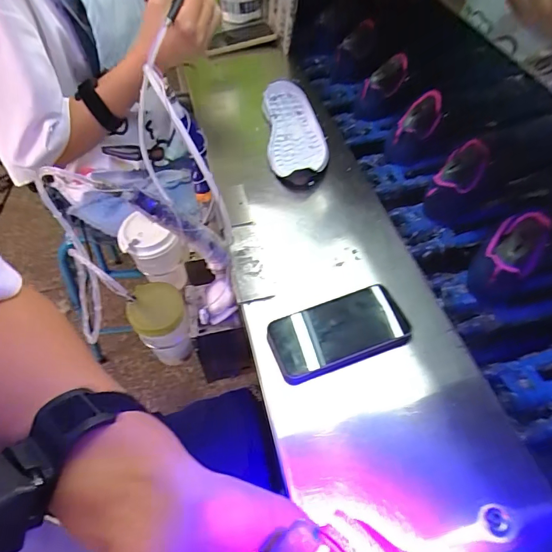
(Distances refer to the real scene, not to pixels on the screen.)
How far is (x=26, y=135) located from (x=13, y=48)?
108 millimetres

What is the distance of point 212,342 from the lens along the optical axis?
601mm

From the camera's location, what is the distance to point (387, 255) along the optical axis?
0.592m

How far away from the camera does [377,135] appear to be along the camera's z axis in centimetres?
83.2

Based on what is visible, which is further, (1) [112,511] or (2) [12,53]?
(2) [12,53]

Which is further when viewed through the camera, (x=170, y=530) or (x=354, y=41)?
(x=354, y=41)

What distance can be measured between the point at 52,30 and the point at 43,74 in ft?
0.277

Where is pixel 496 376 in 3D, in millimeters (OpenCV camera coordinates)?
(269, 123, 515)

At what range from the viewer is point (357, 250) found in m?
0.593

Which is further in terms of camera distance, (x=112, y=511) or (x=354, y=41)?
(x=354, y=41)

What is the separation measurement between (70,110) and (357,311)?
1.592 ft

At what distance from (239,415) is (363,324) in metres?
0.234

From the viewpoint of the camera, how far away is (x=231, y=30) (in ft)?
3.699

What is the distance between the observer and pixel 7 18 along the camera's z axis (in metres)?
0.479

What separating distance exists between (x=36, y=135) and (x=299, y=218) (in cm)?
37.6

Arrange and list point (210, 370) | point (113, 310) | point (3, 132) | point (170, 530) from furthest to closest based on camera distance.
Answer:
point (113, 310), point (210, 370), point (3, 132), point (170, 530)

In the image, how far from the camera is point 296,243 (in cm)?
59.5

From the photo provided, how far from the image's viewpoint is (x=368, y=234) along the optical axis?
0.618 m

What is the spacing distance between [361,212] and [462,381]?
0.936 ft

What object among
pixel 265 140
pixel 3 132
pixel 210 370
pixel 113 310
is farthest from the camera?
pixel 113 310

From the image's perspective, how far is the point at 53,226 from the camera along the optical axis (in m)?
1.774

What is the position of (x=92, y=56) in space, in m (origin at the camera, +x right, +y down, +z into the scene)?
(-0.288, -0.344, 0.659)

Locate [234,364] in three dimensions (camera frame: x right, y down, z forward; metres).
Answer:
(-0.067, 0.142, 0.677)
